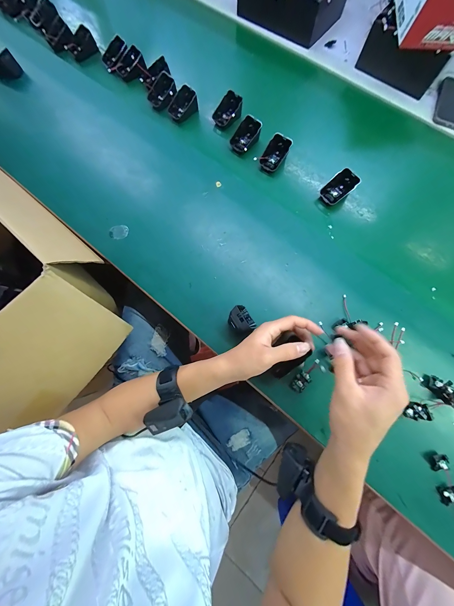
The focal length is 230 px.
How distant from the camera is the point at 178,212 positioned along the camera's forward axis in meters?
0.460

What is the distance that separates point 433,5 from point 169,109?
0.514 metres

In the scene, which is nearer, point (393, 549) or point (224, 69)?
point (393, 549)

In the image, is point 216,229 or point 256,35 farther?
point 256,35

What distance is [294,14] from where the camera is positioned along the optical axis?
0.488m

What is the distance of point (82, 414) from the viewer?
35.4cm

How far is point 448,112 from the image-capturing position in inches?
19.02

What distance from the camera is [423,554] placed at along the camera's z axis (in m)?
0.422

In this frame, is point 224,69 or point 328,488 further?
point 224,69

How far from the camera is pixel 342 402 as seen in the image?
26.0cm

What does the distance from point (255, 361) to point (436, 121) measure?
2.248 ft

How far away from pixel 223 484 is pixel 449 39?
94.1cm

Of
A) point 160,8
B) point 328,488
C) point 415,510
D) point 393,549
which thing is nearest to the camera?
point 328,488

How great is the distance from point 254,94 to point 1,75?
0.680 m

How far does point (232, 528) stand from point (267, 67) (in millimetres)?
1592

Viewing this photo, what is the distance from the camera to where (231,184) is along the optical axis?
45.7cm

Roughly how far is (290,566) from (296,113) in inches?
38.87

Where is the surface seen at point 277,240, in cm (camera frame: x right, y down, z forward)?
(9.8, -12.3, 42.8)

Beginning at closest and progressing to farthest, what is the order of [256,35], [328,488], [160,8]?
1. [328,488]
2. [256,35]
3. [160,8]

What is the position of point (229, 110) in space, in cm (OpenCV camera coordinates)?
(0.8, -42.3, 46.9)

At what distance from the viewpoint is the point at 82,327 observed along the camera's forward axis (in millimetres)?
421

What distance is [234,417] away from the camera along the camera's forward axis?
18.11 inches

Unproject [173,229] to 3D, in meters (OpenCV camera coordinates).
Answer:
(-0.108, -0.153, 0.457)
